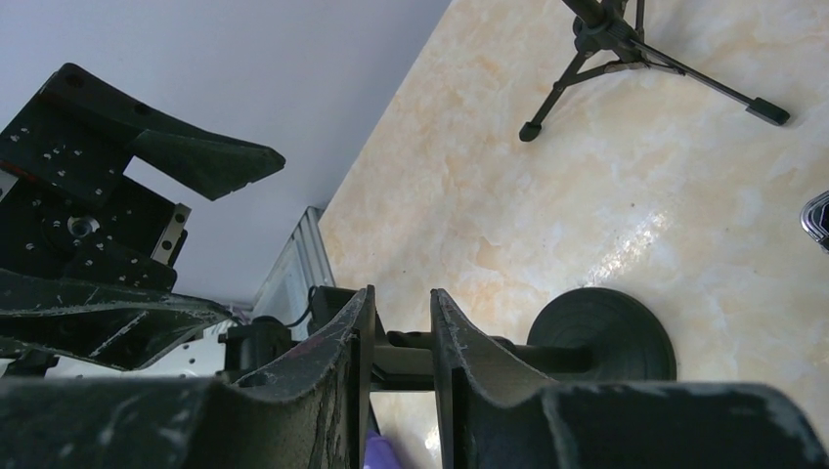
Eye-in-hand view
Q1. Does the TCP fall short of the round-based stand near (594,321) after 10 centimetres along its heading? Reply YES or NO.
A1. NO.

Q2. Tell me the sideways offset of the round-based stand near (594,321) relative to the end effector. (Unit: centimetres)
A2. right: 13.6

